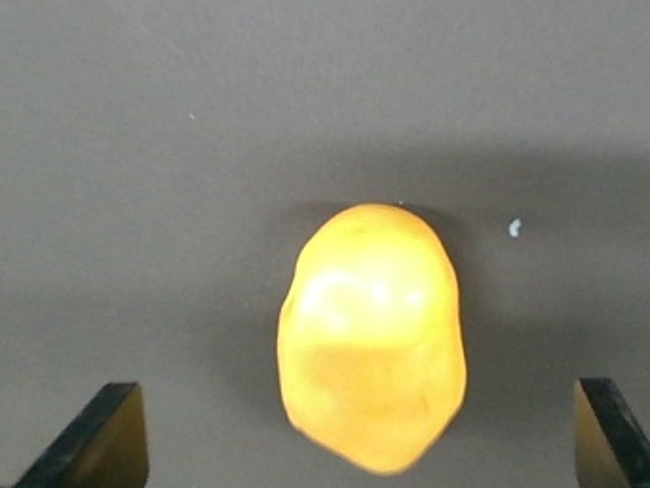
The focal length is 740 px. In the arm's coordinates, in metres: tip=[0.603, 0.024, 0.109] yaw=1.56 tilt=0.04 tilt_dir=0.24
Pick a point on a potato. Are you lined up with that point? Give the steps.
Potato: at (371, 333)
Going straight down, the gripper lands at: (373, 323)
Offset right in the picture ~ -0.001 m
Offset up in the picture ~ -0.003 m
Picture right, in the arm's axes = (cos(yaw), sin(yaw)) = (cos(1.56), sin(1.56)) = (0.011, 1.000)
Picture up, in the arm's axes = (-sin(yaw), cos(yaw)) = (-1.000, 0.011)
Move = offset right * picture right + offset up * picture up = -0.001 * (0.011, 1.000) + (-0.003) * (-1.000, 0.011) = (0.003, -0.001) m
Goal = tip + move = (0.603, 0.024) + (0.003, -0.001) = (0.606, 0.023) m
Length of the move = sqrt(0.003**2 + (-0.001)**2) = 0.003 m
Lined up (within 0.02 m)? 0.003 < 0.02, so yes
